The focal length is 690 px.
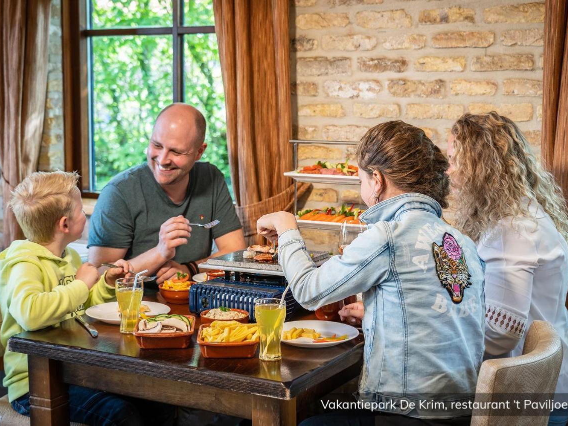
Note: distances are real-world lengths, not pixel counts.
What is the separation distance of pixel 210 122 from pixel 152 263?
5.26ft

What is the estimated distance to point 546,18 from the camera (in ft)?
9.68

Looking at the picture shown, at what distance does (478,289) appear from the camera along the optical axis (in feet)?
5.88

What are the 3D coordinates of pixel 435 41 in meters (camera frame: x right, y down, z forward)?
(0.72, -0.82, 3.31)

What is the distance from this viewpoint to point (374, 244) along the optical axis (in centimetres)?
168

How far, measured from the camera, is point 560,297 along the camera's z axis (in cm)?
220

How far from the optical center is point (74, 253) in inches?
96.5

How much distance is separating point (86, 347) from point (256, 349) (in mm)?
452

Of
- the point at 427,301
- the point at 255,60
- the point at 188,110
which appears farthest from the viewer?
the point at 255,60

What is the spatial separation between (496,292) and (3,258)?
1.52 meters

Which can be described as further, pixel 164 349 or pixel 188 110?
pixel 188 110

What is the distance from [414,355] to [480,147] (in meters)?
0.85

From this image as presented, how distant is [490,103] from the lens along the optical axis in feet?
10.6

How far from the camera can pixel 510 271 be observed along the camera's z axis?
2064 mm

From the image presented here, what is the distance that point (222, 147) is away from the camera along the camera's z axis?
406 centimetres

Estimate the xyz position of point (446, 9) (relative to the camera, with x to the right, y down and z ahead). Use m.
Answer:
(0.77, -0.96, 3.27)

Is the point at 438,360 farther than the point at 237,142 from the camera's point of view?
No

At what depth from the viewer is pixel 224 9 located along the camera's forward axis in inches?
140

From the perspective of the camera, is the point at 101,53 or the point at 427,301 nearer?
the point at 427,301

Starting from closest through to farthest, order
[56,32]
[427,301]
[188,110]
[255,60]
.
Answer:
[427,301], [188,110], [255,60], [56,32]

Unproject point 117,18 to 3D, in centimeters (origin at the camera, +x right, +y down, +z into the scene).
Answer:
(-101, -118, 419)

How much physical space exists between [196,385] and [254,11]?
2.33 m

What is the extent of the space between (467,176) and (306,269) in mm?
734
